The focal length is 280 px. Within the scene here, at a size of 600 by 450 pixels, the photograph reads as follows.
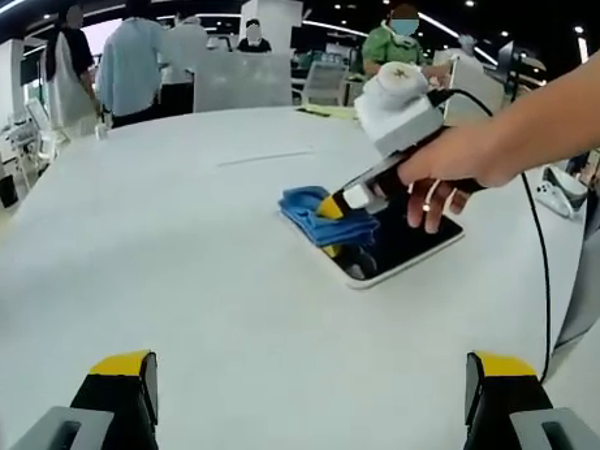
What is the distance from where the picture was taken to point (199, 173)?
1.563 feet

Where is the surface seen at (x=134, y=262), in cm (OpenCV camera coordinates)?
(-18.7, 4.0, 26.9)

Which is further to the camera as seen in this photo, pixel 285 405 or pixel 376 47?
pixel 376 47

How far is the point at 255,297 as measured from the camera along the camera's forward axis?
24.8 centimetres

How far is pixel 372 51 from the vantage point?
4.568ft

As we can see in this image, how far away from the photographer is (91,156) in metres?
0.569

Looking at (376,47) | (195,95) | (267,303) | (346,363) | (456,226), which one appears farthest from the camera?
(376,47)

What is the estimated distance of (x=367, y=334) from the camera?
0.219m

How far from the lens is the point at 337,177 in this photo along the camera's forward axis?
0.493 m

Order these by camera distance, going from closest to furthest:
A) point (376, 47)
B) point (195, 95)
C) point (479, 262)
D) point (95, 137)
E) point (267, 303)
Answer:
point (267, 303), point (479, 262), point (95, 137), point (195, 95), point (376, 47)

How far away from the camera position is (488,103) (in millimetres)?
1205

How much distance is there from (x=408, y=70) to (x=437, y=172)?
93mm

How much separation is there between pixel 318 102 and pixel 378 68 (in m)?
1.398

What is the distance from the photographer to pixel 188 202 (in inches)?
15.15

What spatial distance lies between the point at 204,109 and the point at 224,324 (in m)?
1.074

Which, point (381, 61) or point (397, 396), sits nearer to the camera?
point (397, 396)

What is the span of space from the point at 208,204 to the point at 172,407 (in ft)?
0.934

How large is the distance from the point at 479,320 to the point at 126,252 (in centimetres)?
40.2

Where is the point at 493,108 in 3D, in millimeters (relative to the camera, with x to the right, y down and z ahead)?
(1171, -722, 1260)

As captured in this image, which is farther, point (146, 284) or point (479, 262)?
point (479, 262)

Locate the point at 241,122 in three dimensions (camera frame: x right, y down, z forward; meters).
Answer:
(-0.188, -0.329, 0.832)

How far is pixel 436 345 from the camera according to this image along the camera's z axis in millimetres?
208

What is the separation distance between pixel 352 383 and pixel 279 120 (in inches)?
33.73
